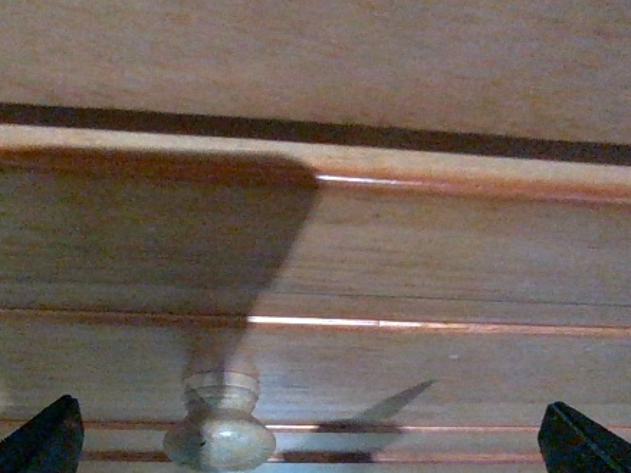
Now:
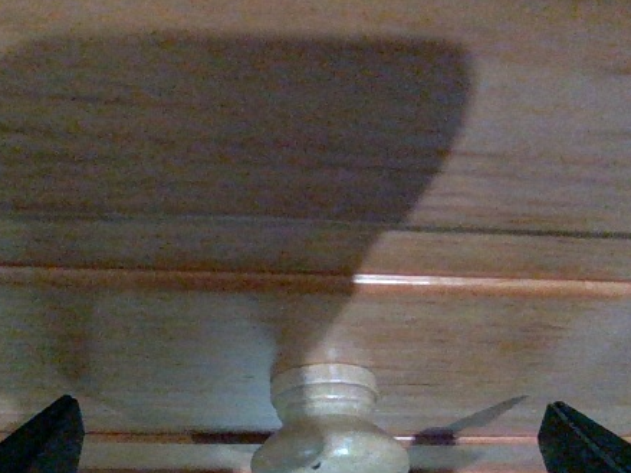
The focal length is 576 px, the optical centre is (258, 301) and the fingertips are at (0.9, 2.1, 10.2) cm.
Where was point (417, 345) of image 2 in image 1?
[279, 360]
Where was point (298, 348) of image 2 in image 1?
[193, 362]
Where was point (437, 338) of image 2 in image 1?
[288, 358]
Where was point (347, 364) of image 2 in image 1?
[232, 372]
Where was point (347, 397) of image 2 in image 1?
[231, 395]
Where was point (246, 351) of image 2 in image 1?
[162, 363]
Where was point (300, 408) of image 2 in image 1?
[198, 403]
